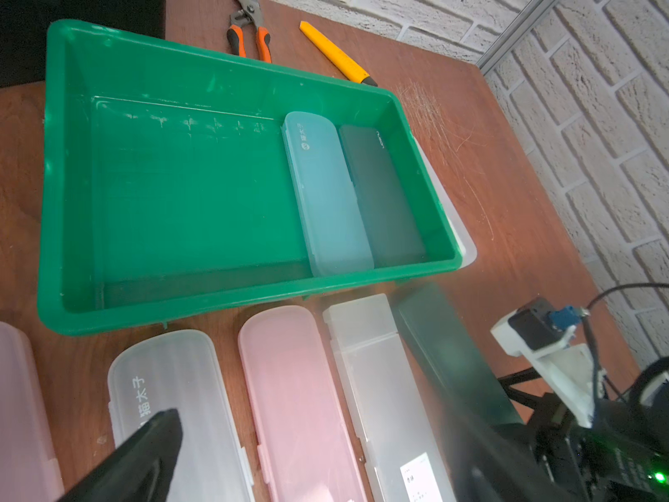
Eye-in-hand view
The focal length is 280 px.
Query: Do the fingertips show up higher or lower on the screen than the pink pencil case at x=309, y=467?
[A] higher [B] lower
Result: [A]
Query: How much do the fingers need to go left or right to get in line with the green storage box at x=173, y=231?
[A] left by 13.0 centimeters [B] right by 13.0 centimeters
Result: [A]
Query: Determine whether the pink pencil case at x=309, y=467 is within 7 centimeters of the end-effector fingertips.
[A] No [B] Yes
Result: [A]
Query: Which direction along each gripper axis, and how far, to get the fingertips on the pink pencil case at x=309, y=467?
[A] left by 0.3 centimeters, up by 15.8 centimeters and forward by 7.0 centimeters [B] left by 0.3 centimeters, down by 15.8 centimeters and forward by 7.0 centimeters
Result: [B]
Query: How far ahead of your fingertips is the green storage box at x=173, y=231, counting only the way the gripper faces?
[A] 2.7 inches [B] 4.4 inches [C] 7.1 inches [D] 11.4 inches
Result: [C]
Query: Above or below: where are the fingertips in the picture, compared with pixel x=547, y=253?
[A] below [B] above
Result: [A]
